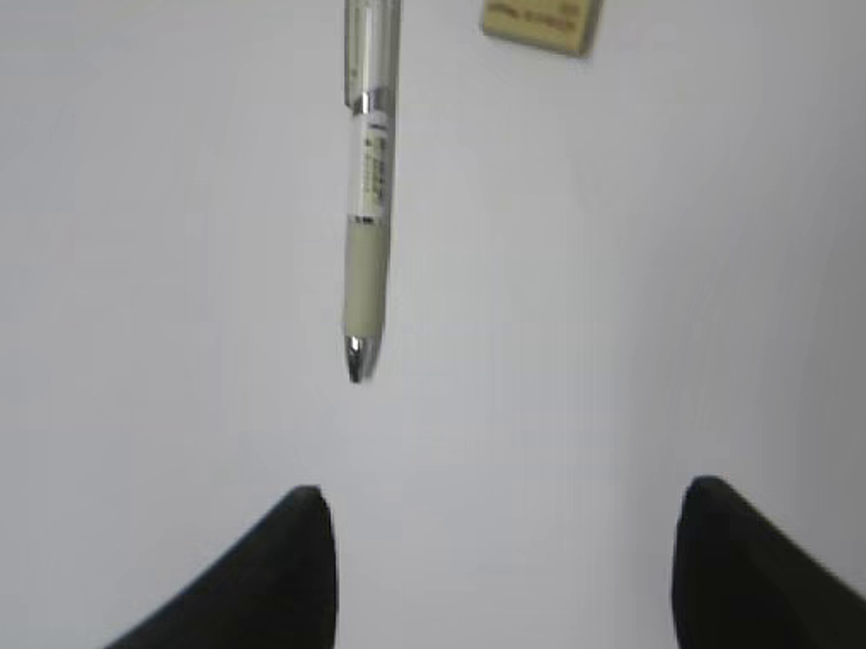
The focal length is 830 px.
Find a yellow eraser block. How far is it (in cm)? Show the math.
Location: (551, 21)
Opposite edges: (483, 24), (592, 24)
Size in pixels = 592 - 483 = 109 px
True size ≈ 3.2 cm
Depth = focal length × true size / size in pixels = 830 × 3.2 / 109 = 24.4 cm
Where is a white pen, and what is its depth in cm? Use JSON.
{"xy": [369, 118], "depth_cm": 26.4}
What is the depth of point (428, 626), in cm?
29.0
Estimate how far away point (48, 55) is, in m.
0.276
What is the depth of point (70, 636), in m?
0.309
